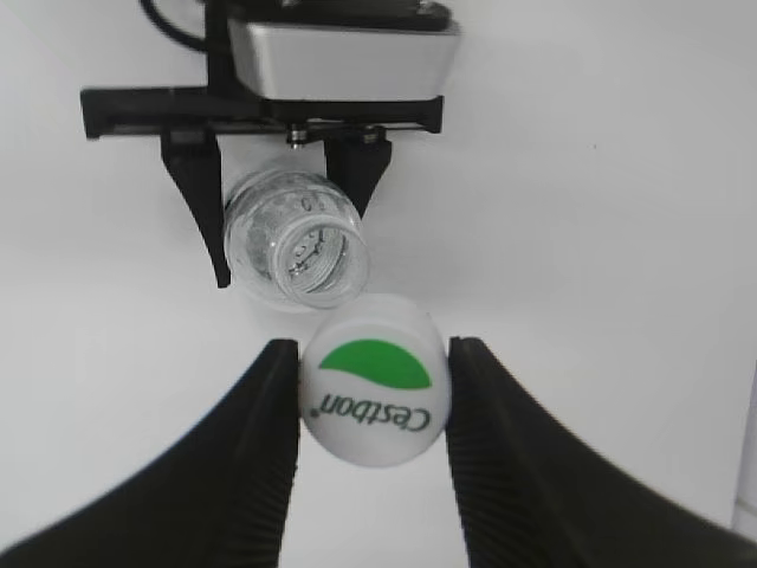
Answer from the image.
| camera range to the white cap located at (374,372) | 0.109 m. |
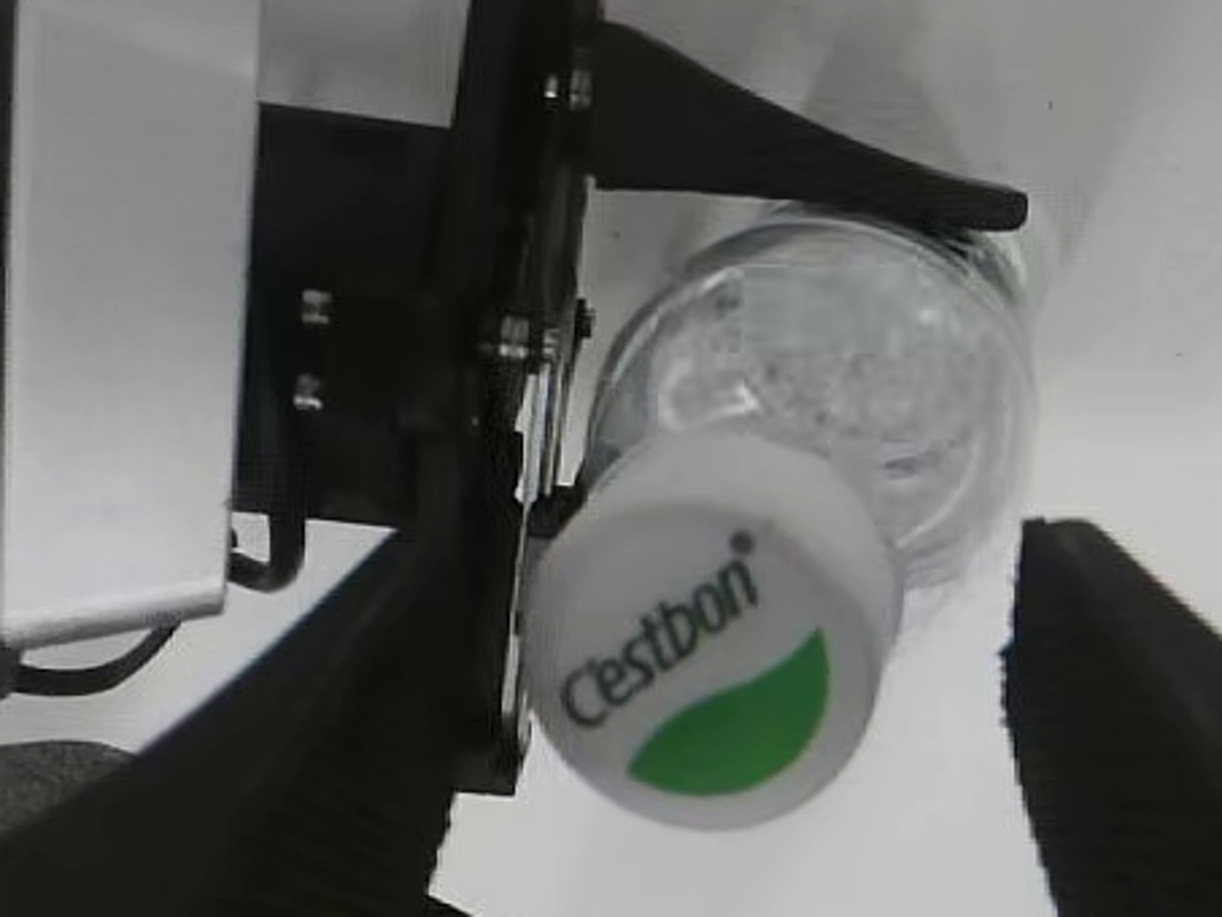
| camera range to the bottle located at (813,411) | 0.169 m. |
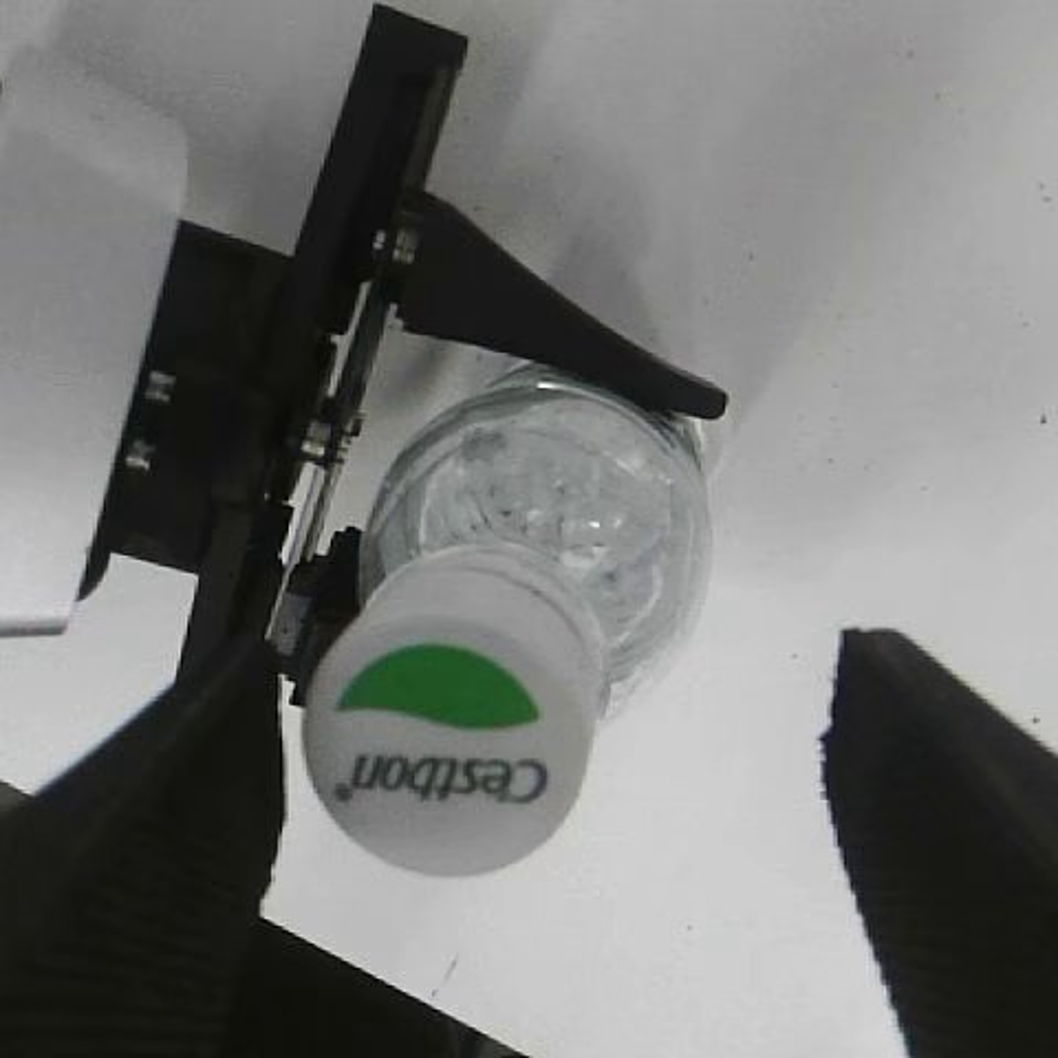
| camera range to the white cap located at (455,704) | 0.112 m. |
